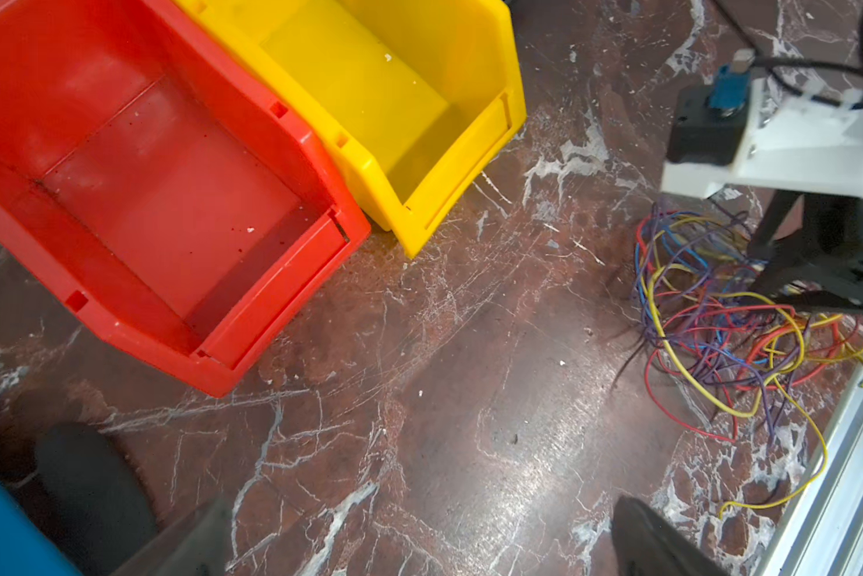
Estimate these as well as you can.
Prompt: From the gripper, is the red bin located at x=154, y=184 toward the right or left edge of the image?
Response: left

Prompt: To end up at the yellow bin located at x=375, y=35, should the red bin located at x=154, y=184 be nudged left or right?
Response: right

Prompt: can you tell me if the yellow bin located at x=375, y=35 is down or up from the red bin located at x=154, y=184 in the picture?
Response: up

